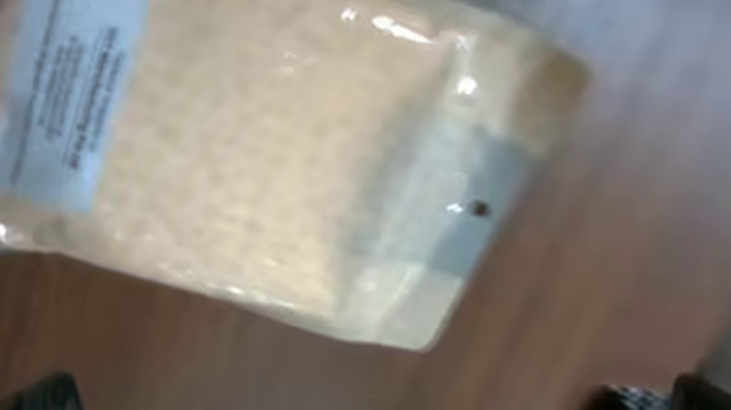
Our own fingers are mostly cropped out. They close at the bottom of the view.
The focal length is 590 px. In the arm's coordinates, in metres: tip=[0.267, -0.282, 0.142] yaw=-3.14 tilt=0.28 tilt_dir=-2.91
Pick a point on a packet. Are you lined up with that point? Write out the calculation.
Packet: at (229, 118)
Going straight down, the gripper lands at: (276, 153)
Error right in the image ~ -0.015 m
Error up in the image ~ 0.015 m
Image right, in the arm's axes = (cos(yaw), sin(yaw)) = (cos(-3.14), sin(-3.14)) = (-1.000, -0.002)
Image up, in the arm's axes = (-sin(yaw), cos(yaw)) = (0.002, -1.000)
Move = error right * image right + error up * image up = -0.015 * (-1.000, -0.002) + 0.015 * (0.002, -1.000) = (0.015, -0.015) m
New position = tip + move = (0.267, -0.282) + (0.015, -0.015) = (0.282, -0.297) m
Distance to move = sqrt(0.015**2 + (-0.015)**2) = 0.021 m
Lined up (within 0.02 m)? 0.021 >= 0.02, so no
